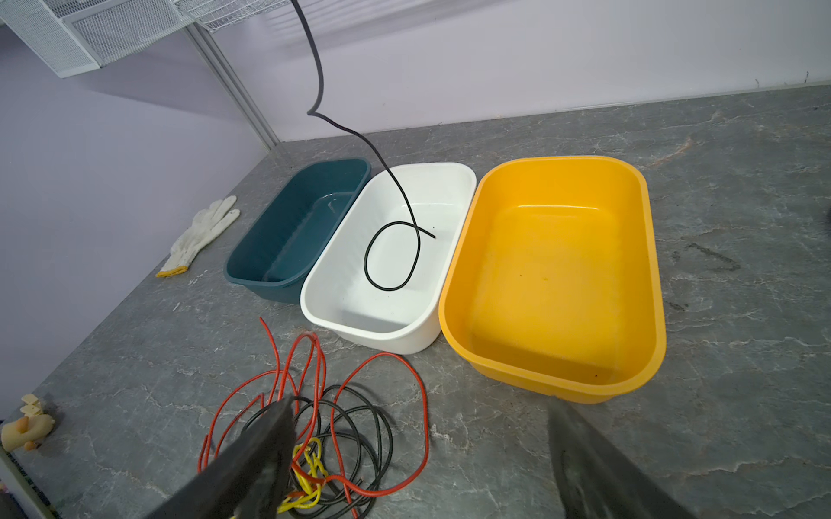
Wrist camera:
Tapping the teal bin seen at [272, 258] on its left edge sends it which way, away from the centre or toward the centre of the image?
Toward the centre.
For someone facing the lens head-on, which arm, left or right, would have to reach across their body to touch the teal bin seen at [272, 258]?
Left.
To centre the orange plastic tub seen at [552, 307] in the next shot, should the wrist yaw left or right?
Right.
